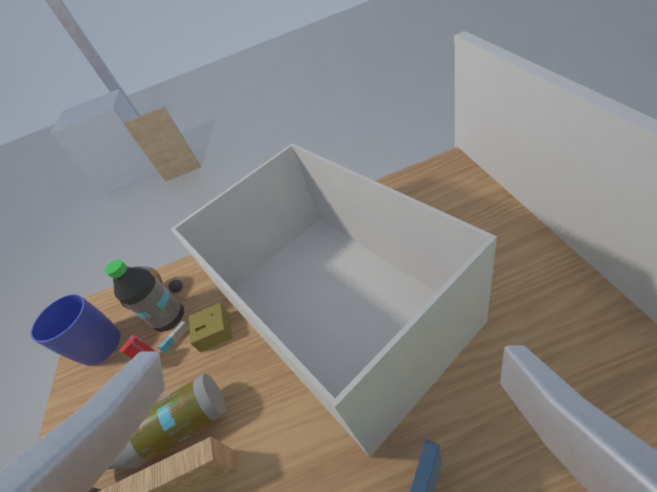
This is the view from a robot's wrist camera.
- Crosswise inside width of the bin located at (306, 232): 240mm
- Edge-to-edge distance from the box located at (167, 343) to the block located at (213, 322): 17mm
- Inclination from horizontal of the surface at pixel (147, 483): 0 deg
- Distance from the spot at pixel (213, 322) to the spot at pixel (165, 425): 173mm
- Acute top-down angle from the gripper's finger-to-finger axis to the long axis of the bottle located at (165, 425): 27 deg
